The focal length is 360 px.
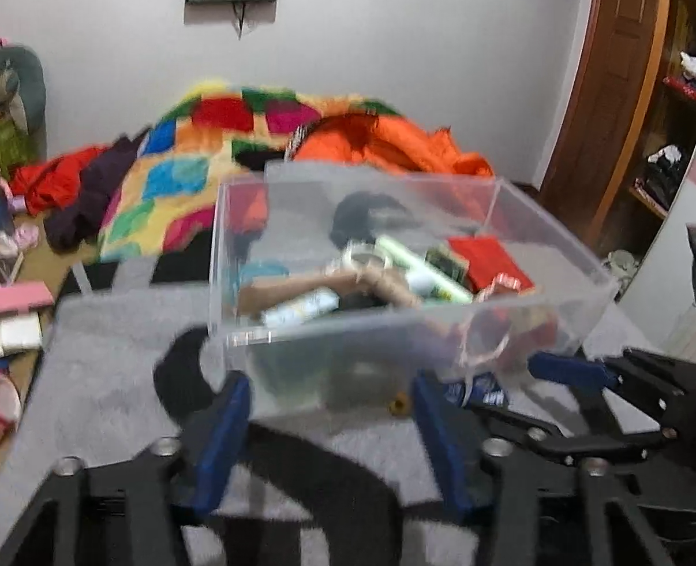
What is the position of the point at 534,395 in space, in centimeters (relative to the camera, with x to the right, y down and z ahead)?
(12.7, 7.5, 20.8)

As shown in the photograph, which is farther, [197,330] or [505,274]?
[505,274]

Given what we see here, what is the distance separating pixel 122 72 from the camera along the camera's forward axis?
3.872ft

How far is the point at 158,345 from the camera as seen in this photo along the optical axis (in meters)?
0.203

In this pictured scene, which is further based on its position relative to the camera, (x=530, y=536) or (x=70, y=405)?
(x=70, y=405)

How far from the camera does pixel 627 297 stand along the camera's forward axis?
43.80 inches

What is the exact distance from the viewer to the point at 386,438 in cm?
17.6

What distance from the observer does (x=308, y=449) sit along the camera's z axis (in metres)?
0.166

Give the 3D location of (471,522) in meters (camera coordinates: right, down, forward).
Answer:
(0.028, 0.053, 0.062)

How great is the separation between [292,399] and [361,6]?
1789 millimetres

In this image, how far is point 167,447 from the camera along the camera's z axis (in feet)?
0.228

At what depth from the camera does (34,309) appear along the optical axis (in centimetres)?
48.6

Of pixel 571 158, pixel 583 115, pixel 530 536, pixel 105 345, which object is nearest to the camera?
pixel 530 536

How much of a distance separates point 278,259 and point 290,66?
1.548 m

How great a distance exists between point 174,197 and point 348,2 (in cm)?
141.9

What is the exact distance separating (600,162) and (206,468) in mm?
2365

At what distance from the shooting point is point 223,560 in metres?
0.112

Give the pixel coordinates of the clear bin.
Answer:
(390,274)
